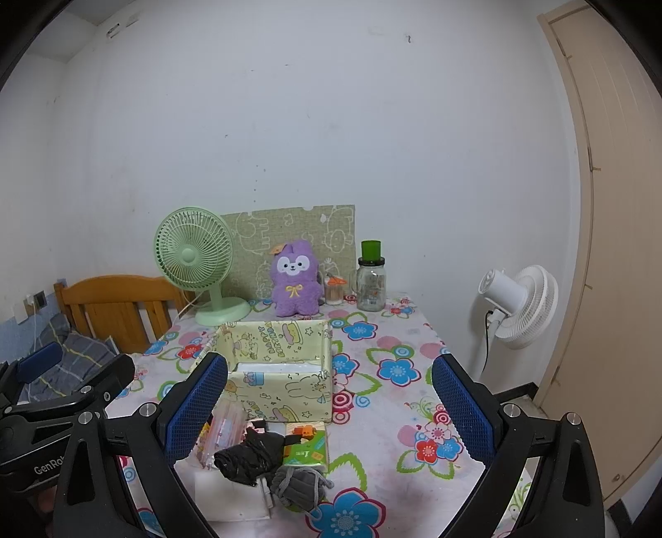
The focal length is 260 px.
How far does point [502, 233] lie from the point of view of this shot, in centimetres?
76.4 centimetres
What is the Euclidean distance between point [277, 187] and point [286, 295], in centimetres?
32.5 centimetres
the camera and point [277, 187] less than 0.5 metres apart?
no
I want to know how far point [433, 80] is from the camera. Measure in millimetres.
593 millimetres
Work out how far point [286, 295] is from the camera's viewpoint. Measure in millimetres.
671 millimetres
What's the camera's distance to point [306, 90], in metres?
0.613 metres
